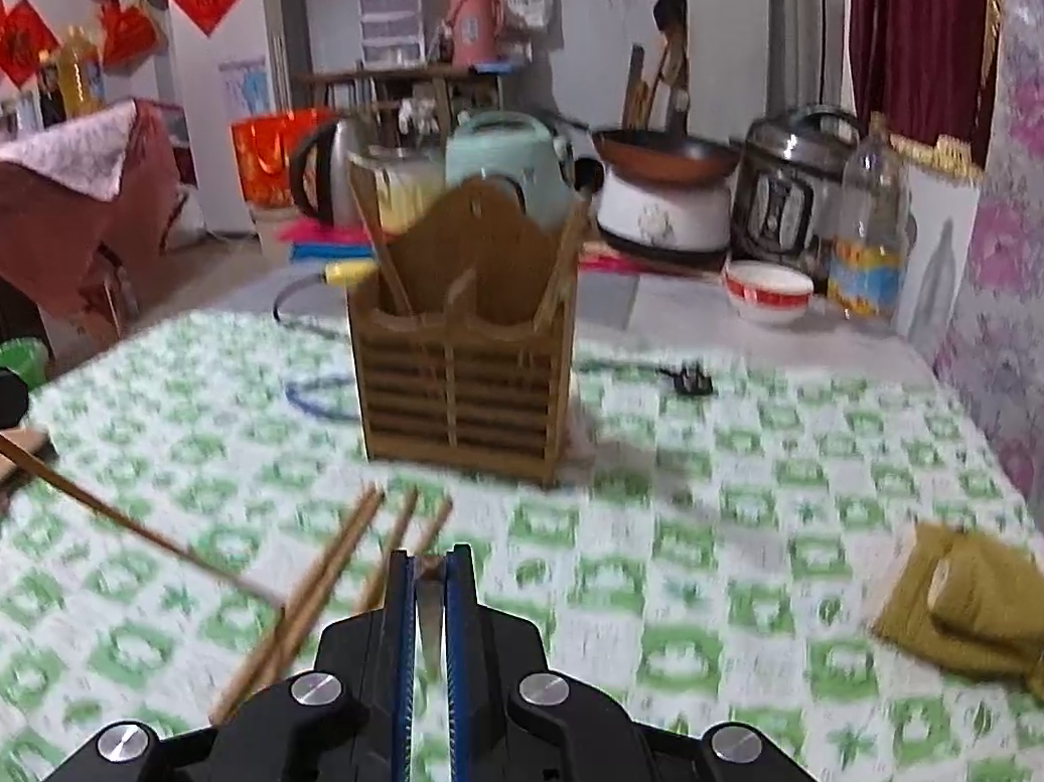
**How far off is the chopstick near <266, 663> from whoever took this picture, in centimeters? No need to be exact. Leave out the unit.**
29

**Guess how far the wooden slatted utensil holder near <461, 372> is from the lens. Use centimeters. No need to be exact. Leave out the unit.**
41

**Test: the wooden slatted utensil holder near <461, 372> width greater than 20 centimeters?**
no

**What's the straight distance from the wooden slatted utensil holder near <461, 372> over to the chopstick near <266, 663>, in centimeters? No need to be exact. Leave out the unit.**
22

